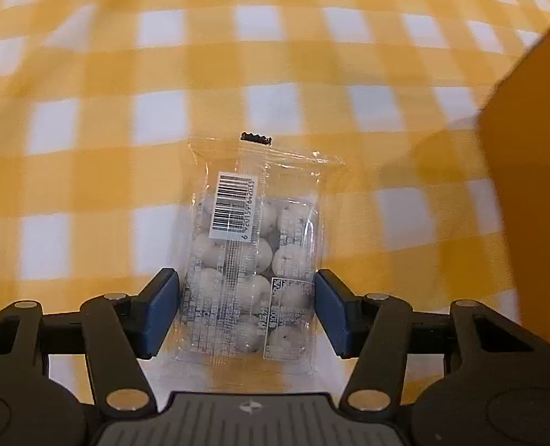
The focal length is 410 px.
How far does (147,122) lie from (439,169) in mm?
150

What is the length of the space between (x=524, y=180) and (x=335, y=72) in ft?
0.38

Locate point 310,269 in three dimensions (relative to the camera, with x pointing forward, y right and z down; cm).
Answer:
(15.0, 1.3, 1.7)

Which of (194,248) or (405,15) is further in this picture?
(405,15)

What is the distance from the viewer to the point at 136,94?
19.0 centimetres

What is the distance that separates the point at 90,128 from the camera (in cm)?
18.1

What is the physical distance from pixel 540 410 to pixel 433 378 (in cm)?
11.7

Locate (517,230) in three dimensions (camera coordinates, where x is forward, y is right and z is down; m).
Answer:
(0.185, 0.125, 0.007)

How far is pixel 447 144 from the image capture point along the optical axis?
8.21 inches

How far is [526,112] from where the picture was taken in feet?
0.56

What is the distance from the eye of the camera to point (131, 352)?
0.07m

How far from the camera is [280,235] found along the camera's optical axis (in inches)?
6.06

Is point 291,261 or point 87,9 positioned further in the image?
point 87,9

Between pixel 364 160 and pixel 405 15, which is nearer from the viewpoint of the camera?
pixel 364 160

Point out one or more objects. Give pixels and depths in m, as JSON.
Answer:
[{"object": "yellow checked tablecloth", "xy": [192, 35], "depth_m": 0.207}]

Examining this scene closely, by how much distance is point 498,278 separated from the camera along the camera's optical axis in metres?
0.19

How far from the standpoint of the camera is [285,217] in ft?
0.53

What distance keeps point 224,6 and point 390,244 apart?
6.45 inches
